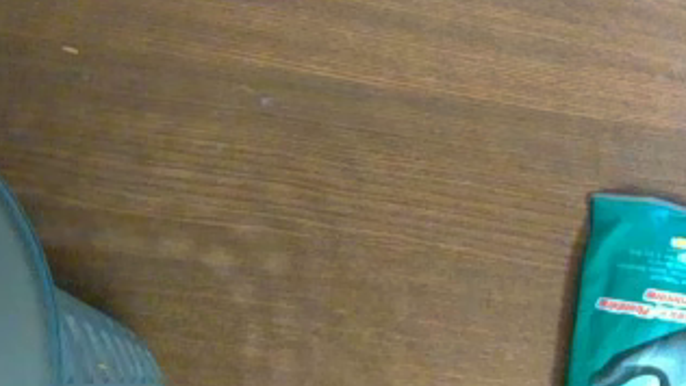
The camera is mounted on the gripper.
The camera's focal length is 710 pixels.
Input: Estimate depth: the surface at (487,183).
[A] 0.965 meters
[B] 0.660 meters
[C] 0.451 meters
[D] 1.412 meters
Output: C
Input: What's the camera depth reading for the surface at (1,68)?
[A] 0.480 meters
[B] 1.383 meters
[C] 0.815 meters
Output: A
Input: Looking at this photo, what's the depth of the surface at (420,85)?
[A] 0.468 meters
[B] 0.222 meters
Output: A
